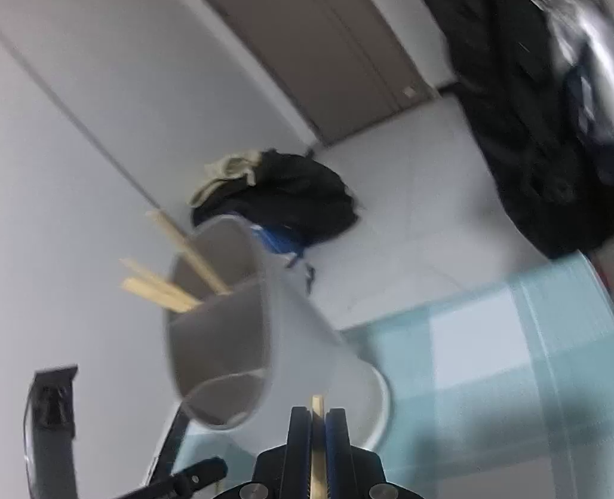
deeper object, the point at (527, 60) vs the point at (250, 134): point at (250, 134)
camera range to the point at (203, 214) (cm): 137
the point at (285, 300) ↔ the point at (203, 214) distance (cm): 124
